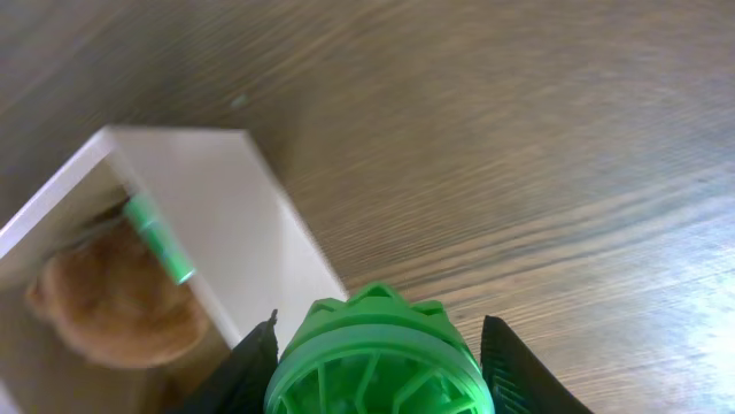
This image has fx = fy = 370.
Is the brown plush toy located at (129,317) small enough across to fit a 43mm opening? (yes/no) no
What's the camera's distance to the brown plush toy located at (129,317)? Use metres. 0.204m
